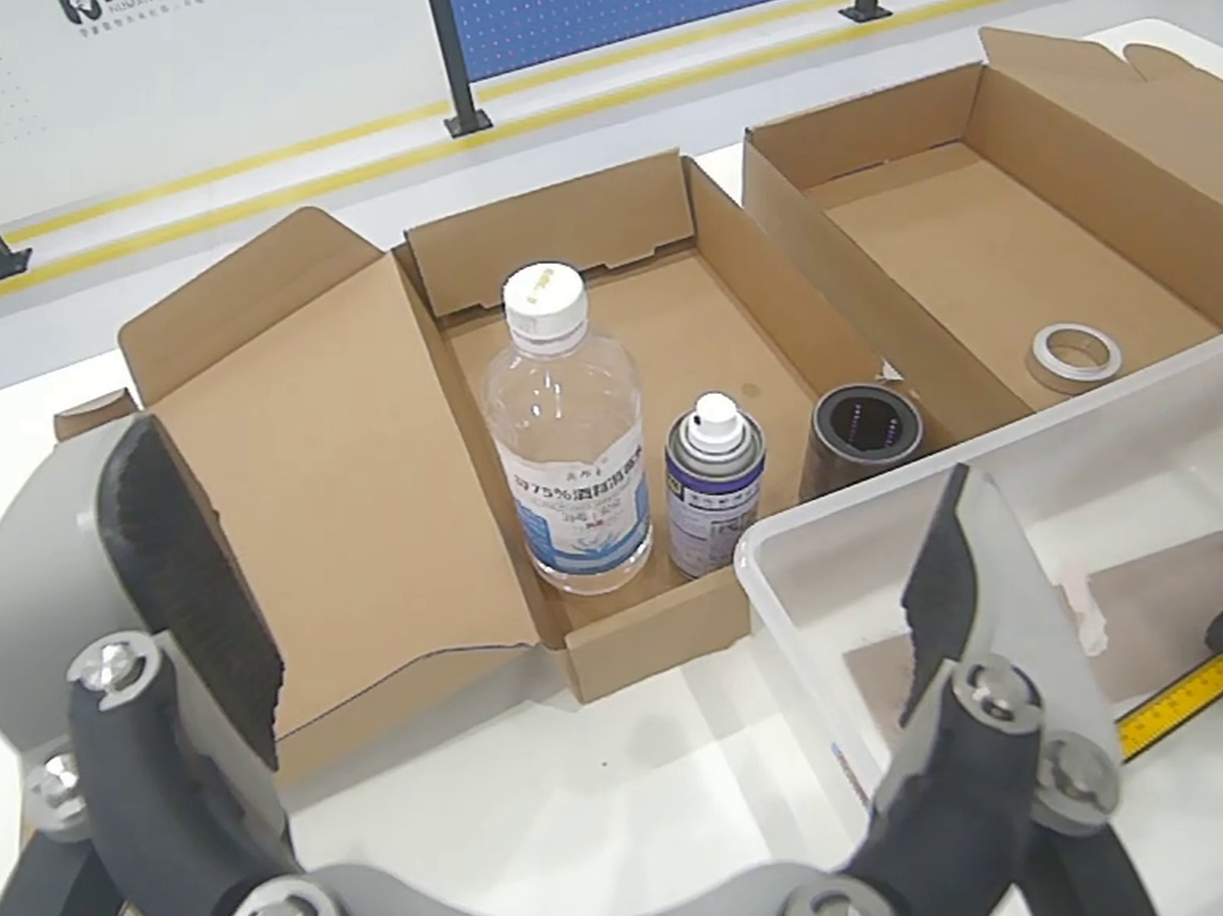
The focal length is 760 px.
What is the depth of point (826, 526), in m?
0.312
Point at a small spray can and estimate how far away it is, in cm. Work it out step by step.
Pixel: (715, 456)
Endpoints: (667, 484), (761, 484)
Span in the image = 761 - 667 = 94 px
True span ≈ 4.1 cm
Distance from the camera = focal length * true span / span in the image = 760 * 4.1 / 94 = 33.1 cm
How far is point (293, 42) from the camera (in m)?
2.139
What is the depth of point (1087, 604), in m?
0.362
